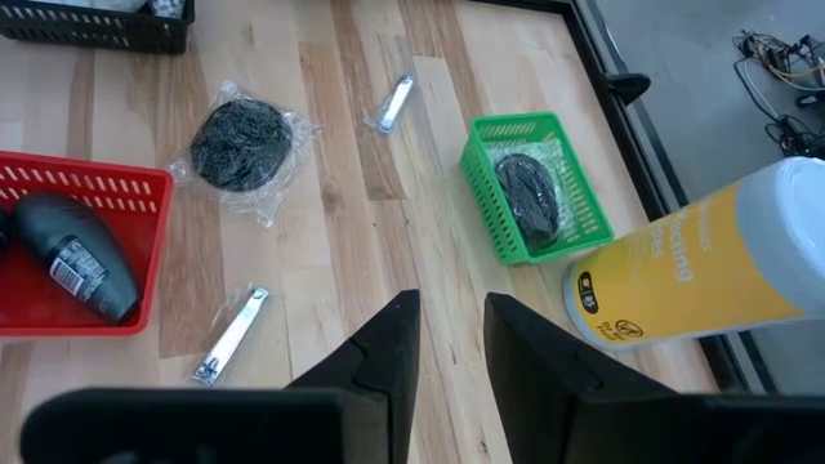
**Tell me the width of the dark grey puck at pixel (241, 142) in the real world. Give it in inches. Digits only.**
2.9

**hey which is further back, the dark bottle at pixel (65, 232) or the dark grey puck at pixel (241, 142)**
dark grey puck

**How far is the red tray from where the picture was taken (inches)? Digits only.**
11.9

